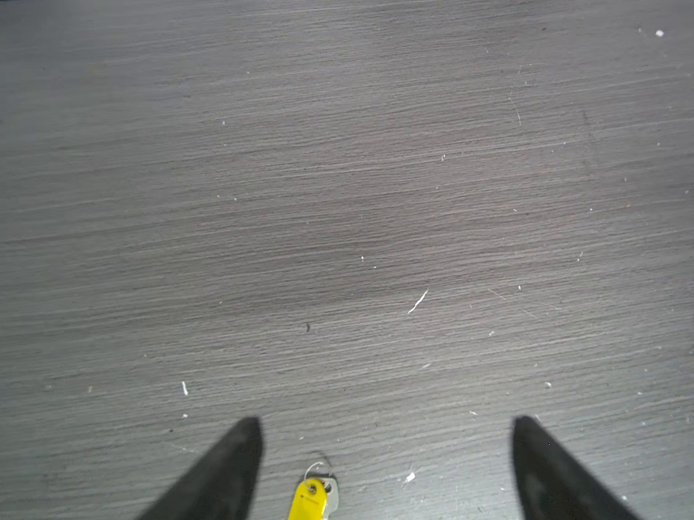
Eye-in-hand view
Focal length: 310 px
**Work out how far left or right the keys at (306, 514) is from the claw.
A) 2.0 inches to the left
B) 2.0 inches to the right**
A) 2.0 inches to the left

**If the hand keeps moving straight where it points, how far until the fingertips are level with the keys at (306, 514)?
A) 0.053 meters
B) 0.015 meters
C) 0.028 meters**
A) 0.053 meters

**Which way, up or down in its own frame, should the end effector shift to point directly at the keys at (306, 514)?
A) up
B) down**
B) down

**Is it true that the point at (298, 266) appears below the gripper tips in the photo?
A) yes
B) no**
B) no

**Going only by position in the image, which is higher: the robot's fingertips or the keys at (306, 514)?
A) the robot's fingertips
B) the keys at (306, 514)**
A) the robot's fingertips

